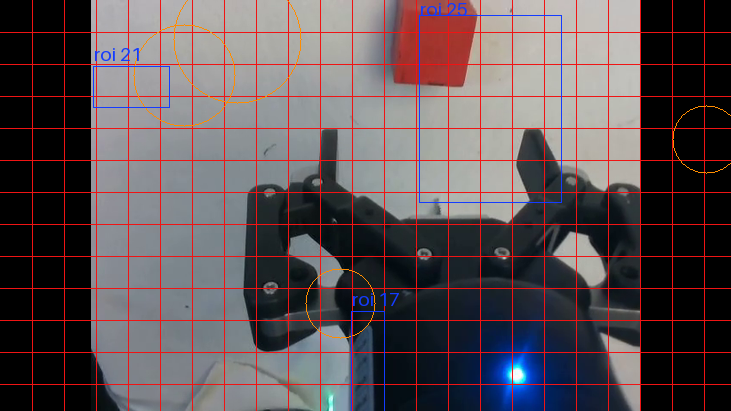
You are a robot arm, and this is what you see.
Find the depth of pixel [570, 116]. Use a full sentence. From the viewpoint of this photo, pixel [570, 116] is 43.1 cm away.
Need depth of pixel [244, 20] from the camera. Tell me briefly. Looking through the camera, pixel [244, 20] is about 38.5 cm away.
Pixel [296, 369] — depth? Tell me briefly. The range from the camera to pixel [296, 369] is 60.6 cm.
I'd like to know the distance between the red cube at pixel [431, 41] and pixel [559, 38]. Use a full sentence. A straight line from the red cube at pixel [431, 41] to pixel [559, 38] would be 11.5 cm long.
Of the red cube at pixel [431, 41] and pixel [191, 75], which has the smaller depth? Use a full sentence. Of the red cube at pixel [431, 41] and pixel [191, 75], nearest the camera position is the red cube at pixel [431, 41].
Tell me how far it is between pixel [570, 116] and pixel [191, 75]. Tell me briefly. Going straight from pixel [570, 116] to pixel [191, 75] covers 30.5 cm.
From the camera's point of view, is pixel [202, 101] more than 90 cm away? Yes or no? No.
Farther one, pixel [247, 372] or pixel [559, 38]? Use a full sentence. Comparing pixel [247, 372] with pixel [559, 38], the object at greater depth is pixel [247, 372].
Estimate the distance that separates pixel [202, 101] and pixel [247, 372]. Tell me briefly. The 3D distance between pixel [202, 101] and pixel [247, 372] comes to 32.9 cm.
